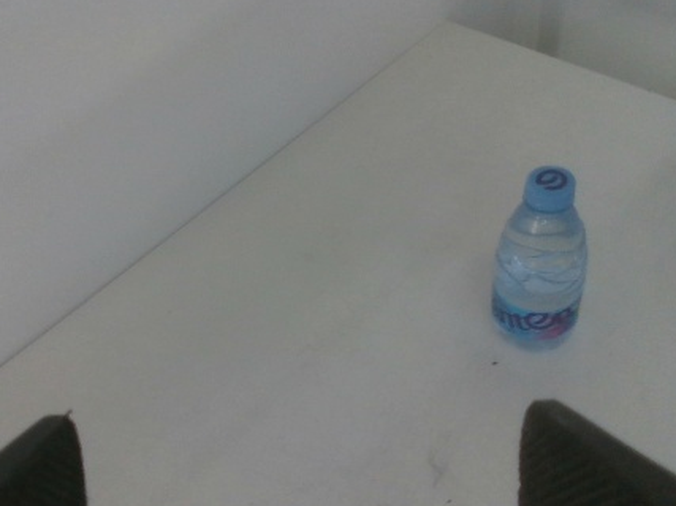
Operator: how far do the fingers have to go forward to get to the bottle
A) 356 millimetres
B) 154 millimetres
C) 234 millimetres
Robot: A
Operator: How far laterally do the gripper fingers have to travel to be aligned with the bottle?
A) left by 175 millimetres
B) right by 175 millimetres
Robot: B
